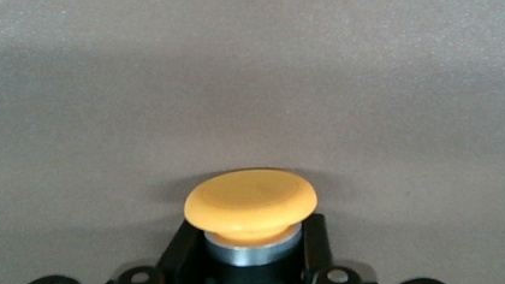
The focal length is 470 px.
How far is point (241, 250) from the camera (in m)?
0.127
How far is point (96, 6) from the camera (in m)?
0.145
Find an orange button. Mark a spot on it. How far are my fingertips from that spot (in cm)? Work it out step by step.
Where the fingertips would meet: at (254, 257), depth ~ 16.4 cm
Orange button: at (251, 207), depth ~ 12.9 cm
Ahead = object depth - fingertip depth = 12.9 - 16.4 = -3.5 cm
Right of the fingertips ~ 0.1 cm
Down from the fingertips ~ -2.7 cm
Straight-line distance = sqrt(ahead**2 + right**2 + down**2) = sqrt((-3.5)**2 + 0.1**2 + (-2.7)**2) = 4.4 cm
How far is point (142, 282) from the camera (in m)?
0.116
